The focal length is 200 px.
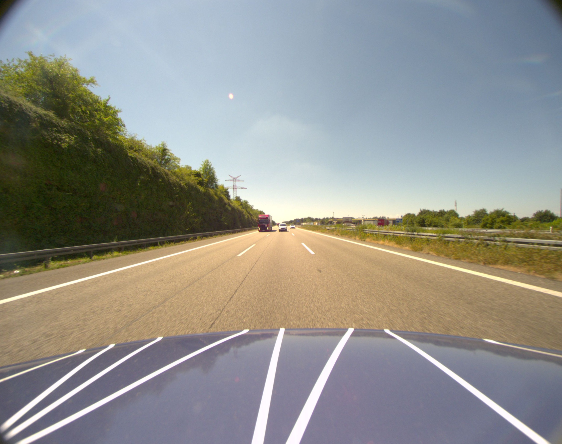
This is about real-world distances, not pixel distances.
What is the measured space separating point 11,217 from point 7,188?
137 centimetres

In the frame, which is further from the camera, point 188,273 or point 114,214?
point 114,214

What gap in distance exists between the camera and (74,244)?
37.8 feet

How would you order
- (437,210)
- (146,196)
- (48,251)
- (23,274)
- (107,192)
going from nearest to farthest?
(23,274)
(48,251)
(107,192)
(146,196)
(437,210)

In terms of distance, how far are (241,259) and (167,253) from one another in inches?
244

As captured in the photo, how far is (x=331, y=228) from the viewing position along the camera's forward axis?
33.9 m

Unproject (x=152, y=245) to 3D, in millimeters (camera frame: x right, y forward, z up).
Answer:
(-11139, 17597, -2039)

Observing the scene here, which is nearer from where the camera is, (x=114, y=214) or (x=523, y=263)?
(x=523, y=263)

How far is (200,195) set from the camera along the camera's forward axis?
3382 centimetres

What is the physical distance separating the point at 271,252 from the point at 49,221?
12229mm

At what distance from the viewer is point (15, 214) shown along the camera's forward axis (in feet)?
32.4

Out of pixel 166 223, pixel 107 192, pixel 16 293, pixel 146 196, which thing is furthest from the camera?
pixel 166 223

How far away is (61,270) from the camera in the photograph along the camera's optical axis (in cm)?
837

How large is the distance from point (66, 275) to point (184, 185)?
2211 cm

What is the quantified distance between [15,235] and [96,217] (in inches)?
184

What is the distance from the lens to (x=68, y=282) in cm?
652

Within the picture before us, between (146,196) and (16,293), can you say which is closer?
(16,293)

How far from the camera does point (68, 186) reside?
1271 cm

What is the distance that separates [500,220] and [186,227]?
60.3 m

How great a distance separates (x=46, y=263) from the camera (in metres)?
8.54

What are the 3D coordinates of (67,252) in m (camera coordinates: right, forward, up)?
(-9.42, 9.01, -1.36)

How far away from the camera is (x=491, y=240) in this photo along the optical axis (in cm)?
779

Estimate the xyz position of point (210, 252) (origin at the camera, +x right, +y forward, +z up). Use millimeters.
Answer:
(-4392, 12729, -1930)
